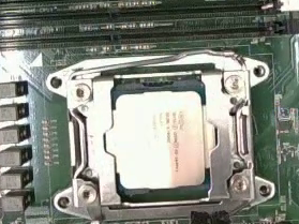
the surface at (x=49, y=187) z distance from camera (m): 0.207
viewer distance to the surface at (x=22, y=121) (m): 0.205
distance from the surface at (x=178, y=114) to the surface at (x=229, y=137) (m): 0.026
range to the surface at (x=282, y=205) (m): 0.201
the surface at (x=28, y=6) z-depth (m): 0.195
distance from camera to the surface at (x=178, y=114) (m): 0.191
distance camera to the surface at (x=4, y=25) (m): 0.197
